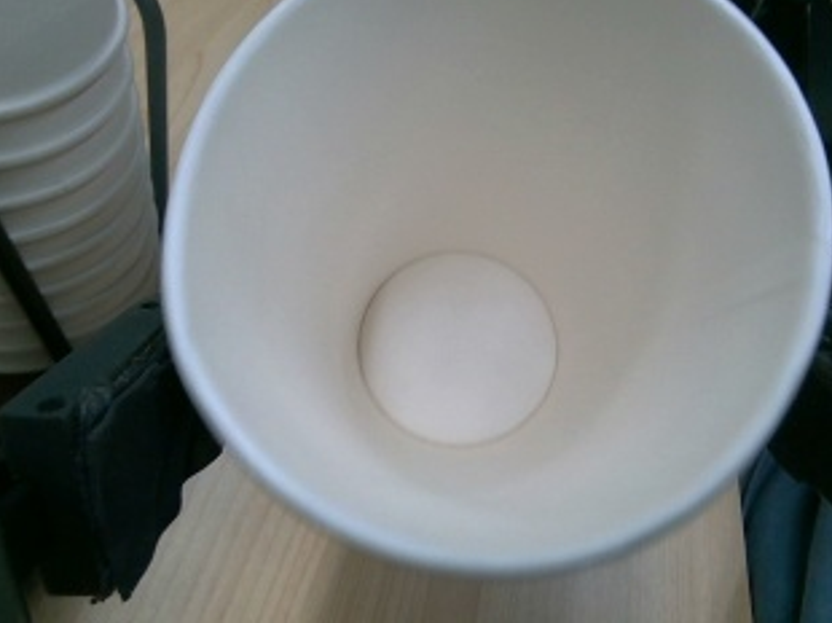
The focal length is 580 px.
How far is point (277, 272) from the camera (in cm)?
9.5
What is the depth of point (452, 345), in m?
0.152
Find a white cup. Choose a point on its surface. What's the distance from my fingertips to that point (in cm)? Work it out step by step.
Where the fingertips would meet: pixel (476, 311), depth ≈ 11.2 cm
White cup: pixel (540, 132), depth ≈ 10.3 cm
Forward = object depth − fingertip depth = 10.3 − 11.2 = -0.9 cm
Right of the fingertips ≈ 1.1 cm
Down from the fingertips ≈ -3.2 cm
Distance = √(forward² + right² + down²) = √((-0.9)² + 1.1² + (-3.2)²) = 3.5 cm
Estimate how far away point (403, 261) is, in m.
0.151
